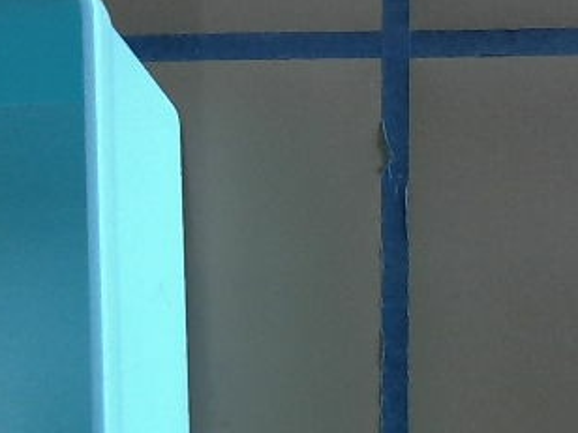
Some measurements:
Estimate how far pixel (398, 145) lies from pixel (355, 253) in the physical scene. No need to be exact.
Answer:
Roughly 4 cm
I need to know if pixel (398, 145) is closer than 50 cm to the camera.
Answer:
Yes
At what distance from the camera does pixel (479, 139) appear? No need to be exact.
Answer:
Roughly 31 cm
Pixel (355, 253) vs pixel (117, 132), which is nearer the lens?
Answer:
Pixel (117, 132)
